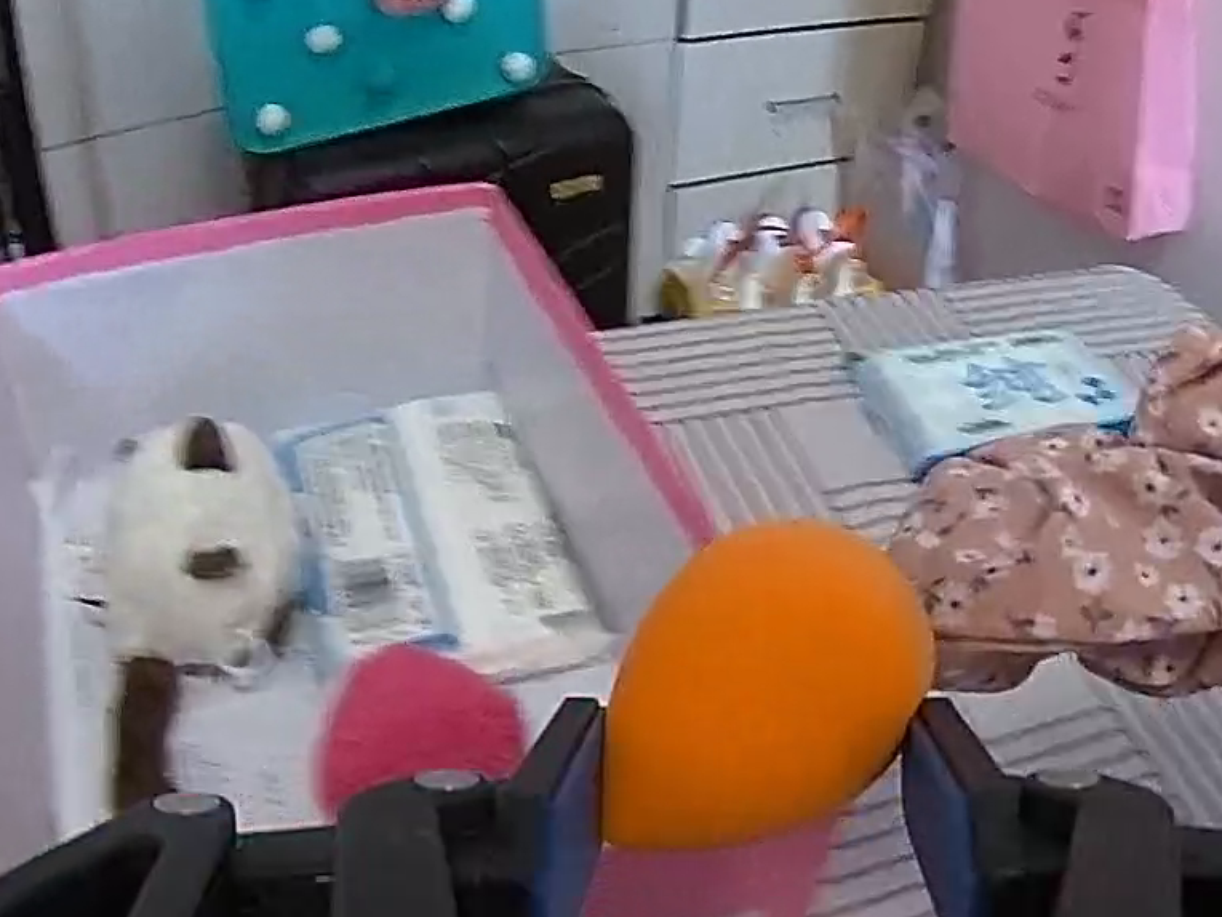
> If a torch held at the camera lights two identical objects, which ends up lit more weakly, the red pompom or the orange sponge?
the red pompom
> Does the right side of the frame lie nearer to the red pompom than the left side does?
no
> Suppose a person claims the orange sponge is closer to the lens than the red pompom. Is that person right or wrong?
right
> If the orange sponge shifted slightly left in the frame, would the horizontal distance between the orange sponge and the red pompom shrink?
yes
